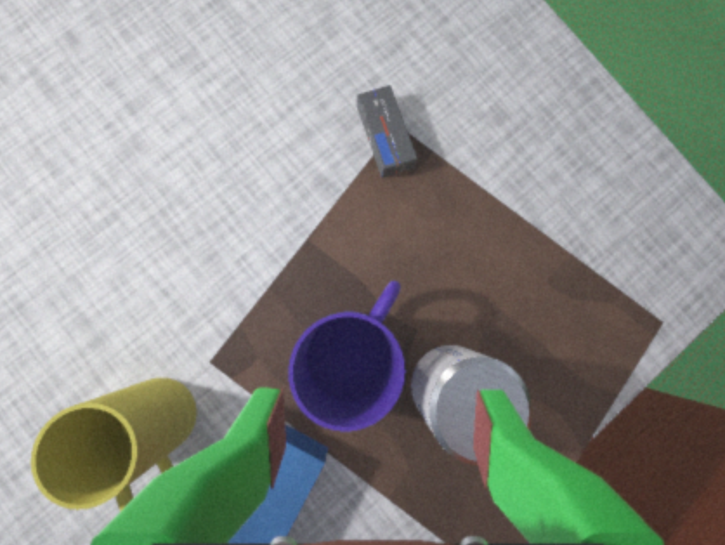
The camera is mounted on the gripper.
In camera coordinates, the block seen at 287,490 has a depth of 371 mm.
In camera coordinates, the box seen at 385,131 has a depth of 410 mm.
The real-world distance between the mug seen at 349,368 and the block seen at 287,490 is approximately 109 mm.
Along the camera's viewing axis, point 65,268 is 425 mm out.
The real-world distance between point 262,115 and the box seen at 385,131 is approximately 126 mm.
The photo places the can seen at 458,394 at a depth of 312 mm.
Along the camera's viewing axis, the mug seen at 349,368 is 417 mm out.
